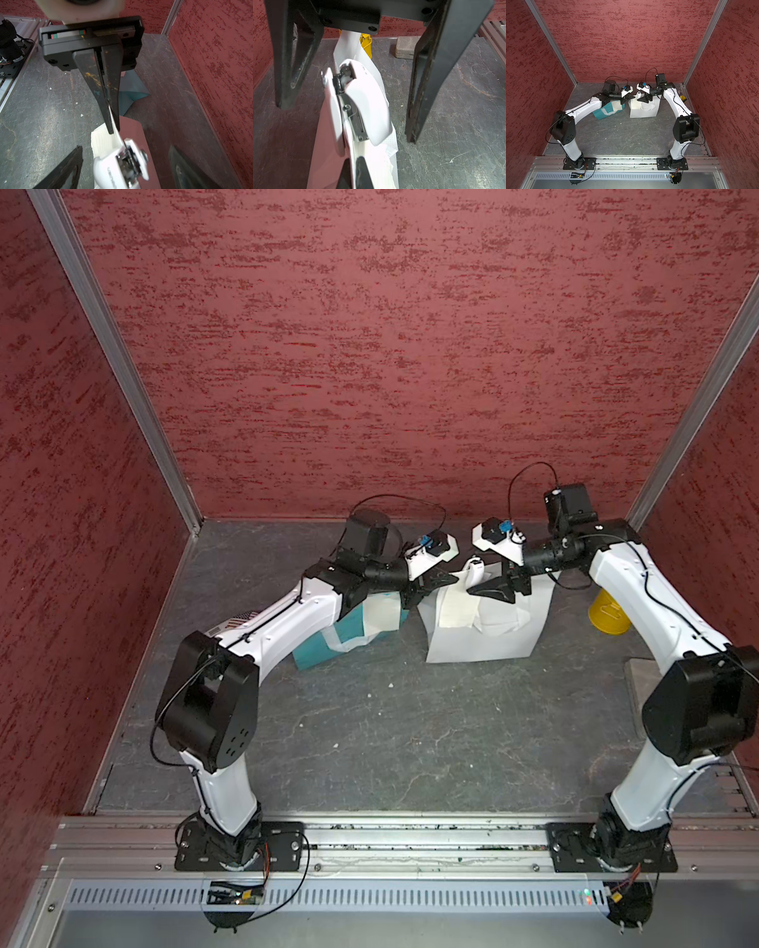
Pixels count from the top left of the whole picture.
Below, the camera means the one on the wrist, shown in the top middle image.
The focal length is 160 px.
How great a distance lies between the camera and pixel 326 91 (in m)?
0.089

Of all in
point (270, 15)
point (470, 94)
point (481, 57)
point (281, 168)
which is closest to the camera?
point (270, 15)

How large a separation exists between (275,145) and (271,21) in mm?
352

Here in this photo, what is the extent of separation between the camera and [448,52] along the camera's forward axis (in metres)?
0.086

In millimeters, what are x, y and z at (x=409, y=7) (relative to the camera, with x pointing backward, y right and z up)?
(-99, 18, 51)

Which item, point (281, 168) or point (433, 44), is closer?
point (433, 44)

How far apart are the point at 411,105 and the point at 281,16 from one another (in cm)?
9.7

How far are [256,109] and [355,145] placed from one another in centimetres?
44.3

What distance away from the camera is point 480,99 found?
429 mm

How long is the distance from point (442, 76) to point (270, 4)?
103mm

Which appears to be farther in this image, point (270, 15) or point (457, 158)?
point (457, 158)

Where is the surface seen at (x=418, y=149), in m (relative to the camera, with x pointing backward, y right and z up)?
(-0.356, 0.074, -0.101)

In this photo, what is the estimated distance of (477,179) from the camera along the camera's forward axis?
329 millimetres

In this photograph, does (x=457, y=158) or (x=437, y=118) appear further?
(x=437, y=118)

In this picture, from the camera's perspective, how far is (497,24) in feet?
1.999

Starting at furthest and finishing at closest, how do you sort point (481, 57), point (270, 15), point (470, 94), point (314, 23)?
1. point (481, 57)
2. point (470, 94)
3. point (314, 23)
4. point (270, 15)

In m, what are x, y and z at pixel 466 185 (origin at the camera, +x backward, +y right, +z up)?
(-0.323, 0.145, -0.144)

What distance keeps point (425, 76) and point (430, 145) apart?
300 millimetres

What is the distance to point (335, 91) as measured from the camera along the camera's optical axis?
90mm

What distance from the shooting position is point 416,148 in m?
0.357

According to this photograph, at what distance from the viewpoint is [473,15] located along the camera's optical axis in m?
0.080

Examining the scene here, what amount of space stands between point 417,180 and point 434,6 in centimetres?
30.1

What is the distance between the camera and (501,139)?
14.63 inches
